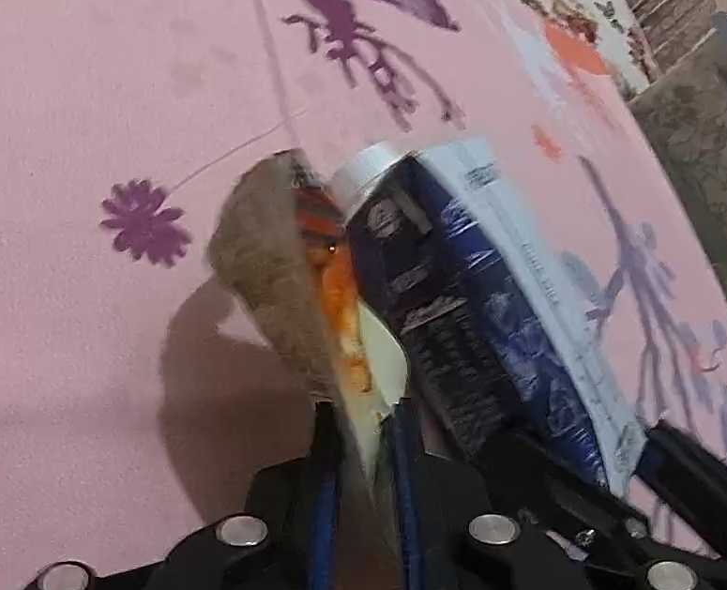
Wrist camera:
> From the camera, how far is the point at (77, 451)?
Roughly 11.6 cm from the viewpoint.
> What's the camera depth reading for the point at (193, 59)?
Depth: 19.3 cm.
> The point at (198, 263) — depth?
About 15.9 cm.
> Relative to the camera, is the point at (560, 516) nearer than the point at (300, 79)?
yes
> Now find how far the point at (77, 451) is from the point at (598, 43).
That's roughly 117.6 cm.
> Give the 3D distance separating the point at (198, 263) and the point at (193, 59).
Looks like 8.6 cm.
